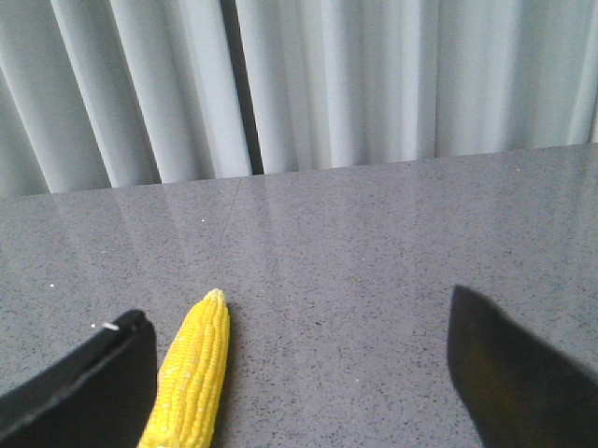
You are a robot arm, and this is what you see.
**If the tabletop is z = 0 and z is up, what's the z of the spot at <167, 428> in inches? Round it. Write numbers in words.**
Two inches.

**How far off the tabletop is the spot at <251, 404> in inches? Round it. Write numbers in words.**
Zero inches.

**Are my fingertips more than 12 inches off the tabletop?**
No.

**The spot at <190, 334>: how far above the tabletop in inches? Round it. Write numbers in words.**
Two inches.

